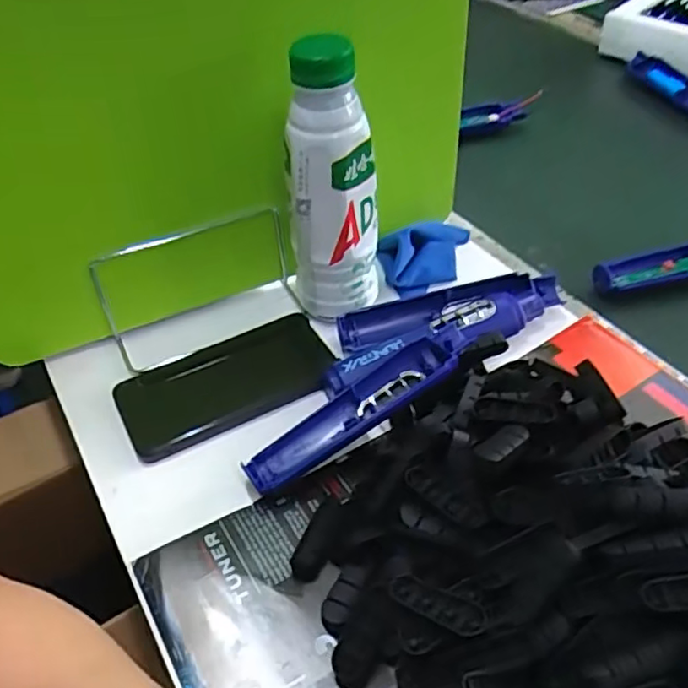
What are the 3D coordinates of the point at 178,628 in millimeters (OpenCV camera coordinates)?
(-90, 155, 337)

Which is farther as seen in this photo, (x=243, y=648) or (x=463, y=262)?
(x=463, y=262)

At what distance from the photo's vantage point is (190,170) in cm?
47.5

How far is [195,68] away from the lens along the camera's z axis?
0.374 metres

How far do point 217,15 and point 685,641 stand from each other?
14.56 inches

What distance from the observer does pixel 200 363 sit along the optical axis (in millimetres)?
564

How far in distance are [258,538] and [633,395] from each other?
27.0 cm

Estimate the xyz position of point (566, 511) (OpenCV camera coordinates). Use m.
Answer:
(0.111, 0.084, 0.320)

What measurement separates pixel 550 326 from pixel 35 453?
808mm

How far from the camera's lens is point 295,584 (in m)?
0.355

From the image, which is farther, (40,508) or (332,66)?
(40,508)

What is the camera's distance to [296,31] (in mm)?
399

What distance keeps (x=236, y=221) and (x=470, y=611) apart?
0.325 m

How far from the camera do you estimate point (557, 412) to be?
1.246 feet

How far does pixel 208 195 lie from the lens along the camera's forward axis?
1.668ft

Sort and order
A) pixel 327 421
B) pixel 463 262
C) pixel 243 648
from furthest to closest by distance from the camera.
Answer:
pixel 463 262, pixel 327 421, pixel 243 648

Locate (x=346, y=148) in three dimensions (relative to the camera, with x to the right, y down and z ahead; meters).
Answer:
(0.001, -0.126, 0.421)

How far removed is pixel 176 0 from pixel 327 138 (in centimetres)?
13.5

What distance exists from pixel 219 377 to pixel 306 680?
12.18 inches

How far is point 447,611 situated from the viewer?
0.306m

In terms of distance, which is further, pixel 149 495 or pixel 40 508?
pixel 40 508

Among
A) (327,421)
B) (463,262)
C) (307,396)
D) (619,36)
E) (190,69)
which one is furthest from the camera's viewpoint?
(619,36)

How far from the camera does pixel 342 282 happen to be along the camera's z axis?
0.490 metres
